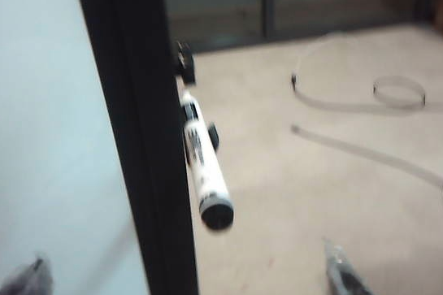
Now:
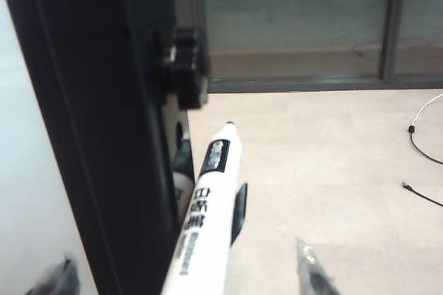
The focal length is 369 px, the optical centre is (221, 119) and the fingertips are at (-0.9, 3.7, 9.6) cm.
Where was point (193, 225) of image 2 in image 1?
[196, 148]
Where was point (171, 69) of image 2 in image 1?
[183, 65]
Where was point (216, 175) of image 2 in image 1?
[195, 122]
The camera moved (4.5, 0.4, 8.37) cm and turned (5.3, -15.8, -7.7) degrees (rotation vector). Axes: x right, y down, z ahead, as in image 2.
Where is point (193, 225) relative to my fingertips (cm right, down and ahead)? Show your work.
Match in image 1: (196, 148)
Lens distortion: small
Corrected for the turn = (196, 148) rotated by (-5.3, 15.8, 7.7) degrees = (293, 187)
Parallax in x = 293 - 193 = 100 px
Pixels from centre = 293 - 221 = 72 px
Depth = (focal length * move right - pixels from centre * move ahead) / parallax = (369 * 4.5 - 72 * 8.37) / 100 = (1660.5 - 602.64) / 100 = 1057.86 / 100 = 10.6 cm
Right of the camera = (x - centre x) * depth / focal length = (193 - 221) * 10.6 / 369 = -0.8 cm
Down from the camera = (y - centre y) * depth / focal length = (225 - 119) * 10.6 / 369 = 3.0 cm
Offset = (right, down, depth) - fingertips = (-0.8, 3.0, 10.6) - (-0.9, 3.7, 9.6) = (0.1, -0.7, 1.0) cm
Between the fingers? maybe
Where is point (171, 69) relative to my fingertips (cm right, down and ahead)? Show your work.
Match in image 1: (183, 65)
Lens distortion: small
Corrected for the turn = (183, 65) rotated by (-5.3, 15.8, 7.7) degrees = (291, 101)
Parallax in x = 291 - 171 = 120 px
Pixels from centre = 291 - 221 = 70 px
Depth = (focal length * move right - pixels from centre * move ahead) / parallax = (369 * 4.5 - 70 * 8.37) / 120 = (1660.5 - 585.9) / 120 = 1074.6 / 120 = 9.0 cm
Right of the camera = (x - centre x) * depth / focal length = (171 - 221) * 9.0 / 369 = -1.2 cm
Down from the camera = (y - centre y) * depth / focal length = (69 - 119) * 9.0 / 369 = -1.2 cm
Offset = (right, down, depth) - fingertips = (-1.2, -1.2, 9.0) - (-0.9, 3.7, 9.6) = (-0.3, -4.9, -0.6) cm
Between the fingers? no
